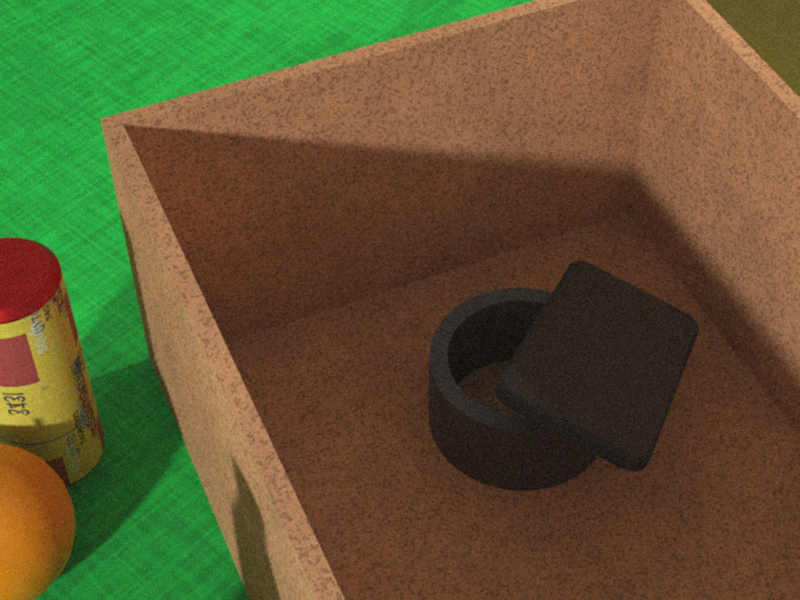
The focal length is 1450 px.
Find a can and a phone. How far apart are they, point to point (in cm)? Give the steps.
Can: at (44, 365), depth ~ 66.2 cm
Phone: at (601, 365), depth ~ 68.4 cm
Gap in the image plane ~ 25.7 cm
Depth gap = 68.4 - 66.2 = 2.2 cm
Straight-line distance = sqrt(gap in the image plane**2 + depth gap**2) = sqrt(25.7**2 + 2.2**2) = 25.8 cm
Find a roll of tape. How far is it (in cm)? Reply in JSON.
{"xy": [480, 429], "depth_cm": 69.7}
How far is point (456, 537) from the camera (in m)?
0.71
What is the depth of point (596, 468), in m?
0.73
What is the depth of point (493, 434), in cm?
69.6
